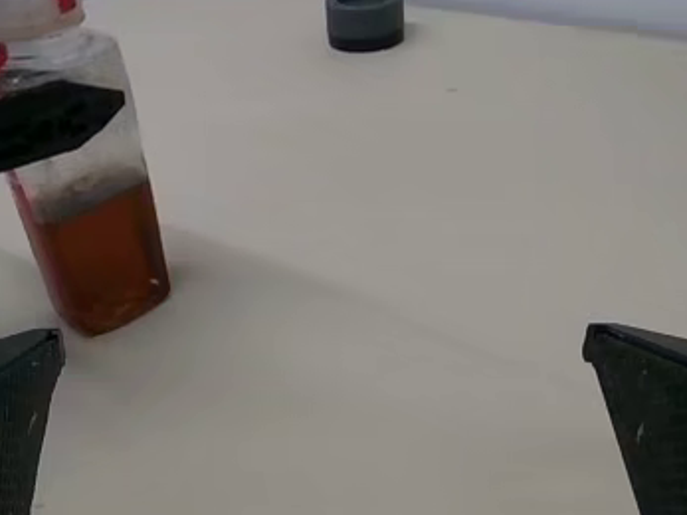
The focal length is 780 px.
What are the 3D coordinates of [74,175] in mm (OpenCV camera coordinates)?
(-112, -34, 316)

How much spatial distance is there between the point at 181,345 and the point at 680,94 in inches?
14.72

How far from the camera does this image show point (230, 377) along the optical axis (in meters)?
0.35

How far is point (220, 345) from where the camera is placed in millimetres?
364

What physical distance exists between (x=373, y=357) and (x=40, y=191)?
6.32 inches

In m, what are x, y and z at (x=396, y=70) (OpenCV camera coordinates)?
(0.039, -0.141, 0.602)

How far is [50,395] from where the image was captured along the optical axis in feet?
0.31

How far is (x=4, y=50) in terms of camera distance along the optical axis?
29.0cm

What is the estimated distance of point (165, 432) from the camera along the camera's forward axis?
32.3 cm

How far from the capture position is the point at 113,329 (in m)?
0.37

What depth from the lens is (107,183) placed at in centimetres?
32.9

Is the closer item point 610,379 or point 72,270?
point 610,379

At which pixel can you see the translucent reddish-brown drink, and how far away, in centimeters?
(96, 250), 34.0 centimeters

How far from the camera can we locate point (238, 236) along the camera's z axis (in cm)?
43.3

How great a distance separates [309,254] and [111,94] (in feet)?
0.48

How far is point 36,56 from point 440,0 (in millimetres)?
479

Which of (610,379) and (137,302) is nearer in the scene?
(610,379)
